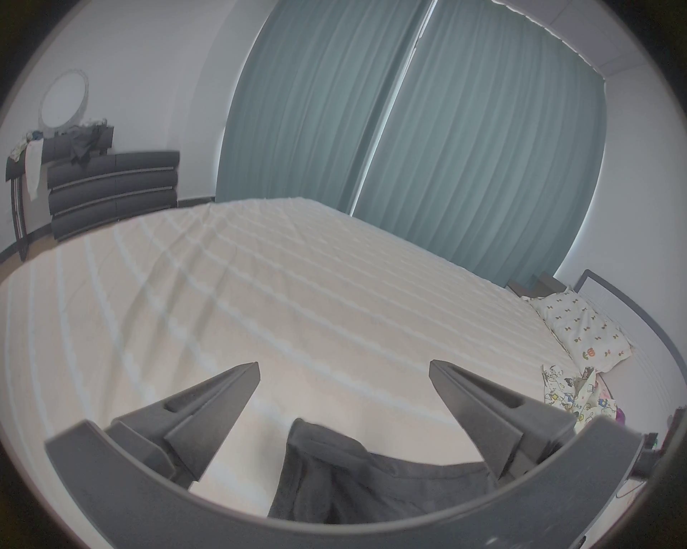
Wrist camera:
delta depth the spot at pixel x=229, y=139 vs the spot at pixel x=266, y=405 in feet? -> 4.3 feet
Is the spot at pixel x=212, y=187 nearer the camera than the spot at pixel x=247, y=153, or is it the reverse? -> the spot at pixel x=247, y=153
How much distance lies between the spot at pixel x=208, y=139 and the spot at pixel x=229, y=151, point to point in feet? -> 0.8 feet
What's the z-distance of the spot at pixel x=229, y=151 from the camera in feet? -> 5.0 feet
Which one is deeper in the image, the spot at pixel x=472, y=153 or the spot at pixel x=208, y=139? -> the spot at pixel x=208, y=139
